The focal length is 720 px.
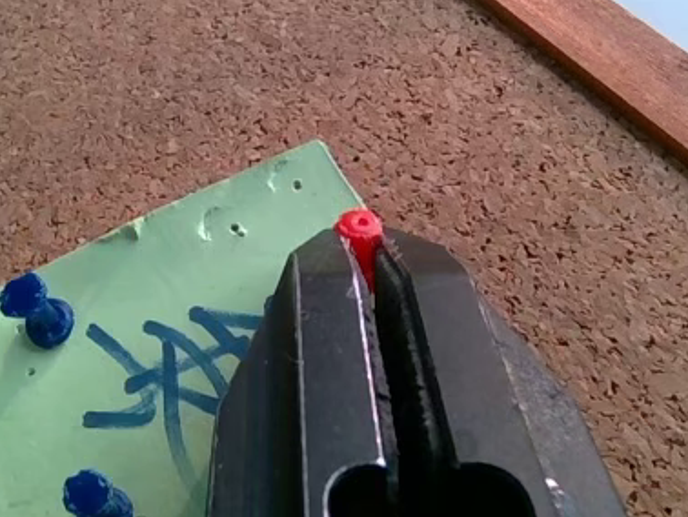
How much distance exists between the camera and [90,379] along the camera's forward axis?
10.0 centimetres

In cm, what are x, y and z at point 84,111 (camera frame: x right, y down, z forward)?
(-4.7, -2.6, 12.4)

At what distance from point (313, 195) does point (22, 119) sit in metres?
0.055

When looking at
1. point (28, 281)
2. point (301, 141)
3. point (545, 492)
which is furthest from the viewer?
point (301, 141)

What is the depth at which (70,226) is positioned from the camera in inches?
4.43

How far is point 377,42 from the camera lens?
0.440 feet

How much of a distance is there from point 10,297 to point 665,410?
91mm

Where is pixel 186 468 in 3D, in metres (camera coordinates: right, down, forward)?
(-0.021, 0.028, 0.094)

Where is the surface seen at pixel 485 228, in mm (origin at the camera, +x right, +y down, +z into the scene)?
(22, -5, 116)

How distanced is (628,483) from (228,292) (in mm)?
60

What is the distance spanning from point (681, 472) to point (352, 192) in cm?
6.0

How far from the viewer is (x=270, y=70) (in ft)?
0.427

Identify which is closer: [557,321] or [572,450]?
[572,450]

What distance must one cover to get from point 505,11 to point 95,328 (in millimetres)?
95

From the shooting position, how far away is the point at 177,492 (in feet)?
0.304

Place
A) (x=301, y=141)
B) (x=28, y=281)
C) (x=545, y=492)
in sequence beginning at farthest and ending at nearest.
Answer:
1. (x=301, y=141)
2. (x=28, y=281)
3. (x=545, y=492)

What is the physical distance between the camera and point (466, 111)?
12.7 cm

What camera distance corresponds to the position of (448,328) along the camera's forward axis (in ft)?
0.240

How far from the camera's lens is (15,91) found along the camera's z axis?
125mm

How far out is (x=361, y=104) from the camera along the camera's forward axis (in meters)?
0.127

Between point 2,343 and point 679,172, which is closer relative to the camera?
point 2,343

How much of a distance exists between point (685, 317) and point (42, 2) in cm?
12.9

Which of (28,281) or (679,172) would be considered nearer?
(28,281)
